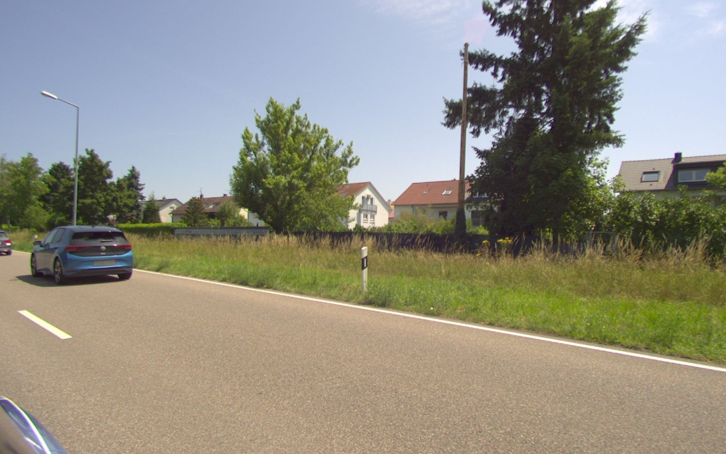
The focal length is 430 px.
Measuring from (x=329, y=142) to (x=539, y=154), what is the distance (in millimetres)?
16172

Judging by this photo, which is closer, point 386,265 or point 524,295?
point 524,295

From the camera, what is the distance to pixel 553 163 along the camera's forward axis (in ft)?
56.9

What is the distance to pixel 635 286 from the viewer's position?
8754 mm

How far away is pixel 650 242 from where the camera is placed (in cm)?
1503

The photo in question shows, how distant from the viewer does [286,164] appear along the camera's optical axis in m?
30.0

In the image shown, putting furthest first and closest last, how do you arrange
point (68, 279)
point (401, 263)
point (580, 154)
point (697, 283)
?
point (580, 154)
point (401, 263)
point (68, 279)
point (697, 283)

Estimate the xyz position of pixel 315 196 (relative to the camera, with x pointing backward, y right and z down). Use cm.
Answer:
(-2970, -327, -207)

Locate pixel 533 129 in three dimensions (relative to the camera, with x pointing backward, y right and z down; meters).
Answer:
(-19.02, 7.69, -4.26)

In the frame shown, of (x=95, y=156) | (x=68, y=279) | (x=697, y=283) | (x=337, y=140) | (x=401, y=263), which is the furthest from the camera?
(x=95, y=156)

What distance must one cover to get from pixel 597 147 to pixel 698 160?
3217 centimetres

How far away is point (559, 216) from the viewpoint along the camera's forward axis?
59.7ft

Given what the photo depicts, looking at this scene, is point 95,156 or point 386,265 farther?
point 95,156

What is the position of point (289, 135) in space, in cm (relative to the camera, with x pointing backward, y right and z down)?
(-3392, -576, -706)

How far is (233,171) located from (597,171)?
25.3 metres

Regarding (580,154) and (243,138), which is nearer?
(580,154)

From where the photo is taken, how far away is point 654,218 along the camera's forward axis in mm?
15060

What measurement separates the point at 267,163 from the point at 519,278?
2794cm

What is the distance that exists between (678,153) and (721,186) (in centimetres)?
1308

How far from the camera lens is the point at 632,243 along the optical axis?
15444 millimetres

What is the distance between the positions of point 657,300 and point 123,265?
12062 millimetres

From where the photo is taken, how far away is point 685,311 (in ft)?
21.8

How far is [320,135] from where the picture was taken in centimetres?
2996
